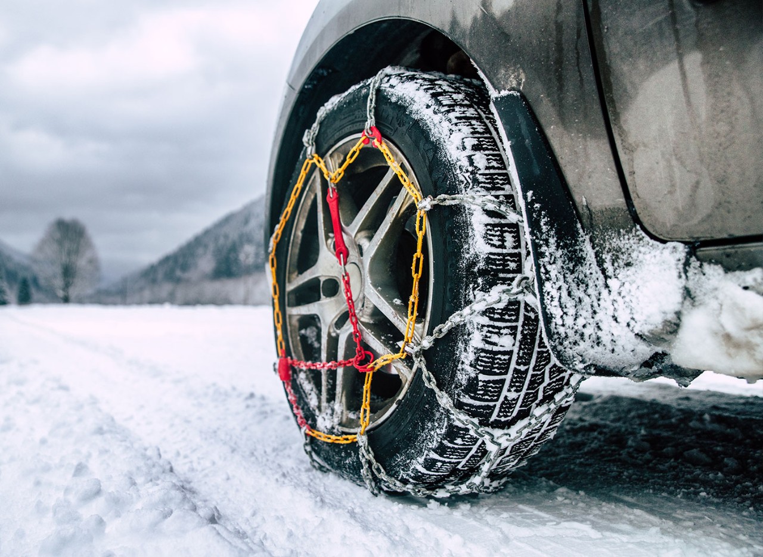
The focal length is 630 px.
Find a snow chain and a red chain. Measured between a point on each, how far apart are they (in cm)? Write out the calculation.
Snow chain: pixel (408, 344), depth ~ 87.2 cm
Red chain: pixel (347, 289), depth ~ 98.9 cm
Gap across the image ~ 11.7 cm
Depth gap = 98.9 - 87.2 = 11.7 cm
Straight-line distance = sqrt(gap across the image**2 + depth gap**2) = sqrt(11.7**2 + 11.7**2) = 16.5 cm
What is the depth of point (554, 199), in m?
0.714
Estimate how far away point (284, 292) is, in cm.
120.5
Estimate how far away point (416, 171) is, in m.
0.874
